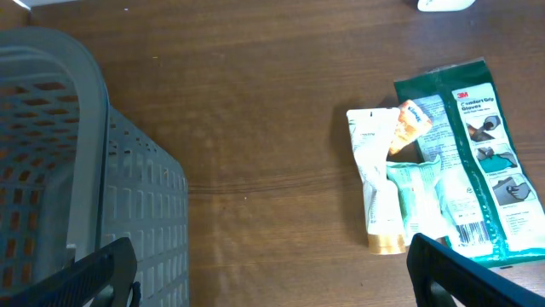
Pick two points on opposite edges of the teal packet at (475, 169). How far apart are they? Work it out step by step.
Real size: about 30.8 cm
Edge pixels: (441, 67), (508, 264)
Size in the image = sqrt((508 - 441)^2 + (264 - 67)^2) = 208 px
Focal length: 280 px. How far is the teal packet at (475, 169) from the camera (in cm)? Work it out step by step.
Depth = focal length * real size / size in the image = 280 * 30.8 / 208 = 41.5 cm
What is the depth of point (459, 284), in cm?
7.0
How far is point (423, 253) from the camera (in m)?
0.086
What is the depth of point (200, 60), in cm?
49.6
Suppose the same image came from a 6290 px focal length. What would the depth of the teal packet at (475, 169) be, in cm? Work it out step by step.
Depth = focal length * real size / size in the image = 6290 * 30.8 / 208 = 931.4 cm
